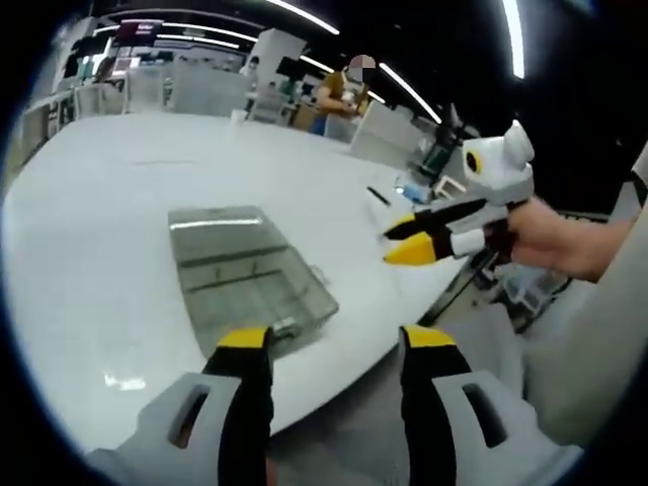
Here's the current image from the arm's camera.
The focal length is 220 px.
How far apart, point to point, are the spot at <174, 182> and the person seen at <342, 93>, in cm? 145
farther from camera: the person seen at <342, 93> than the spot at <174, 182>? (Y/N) Y
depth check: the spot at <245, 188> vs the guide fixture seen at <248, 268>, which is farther spot at <245, 188>
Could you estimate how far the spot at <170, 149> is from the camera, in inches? 17
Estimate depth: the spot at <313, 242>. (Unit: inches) 16
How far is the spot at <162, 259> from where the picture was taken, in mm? 223
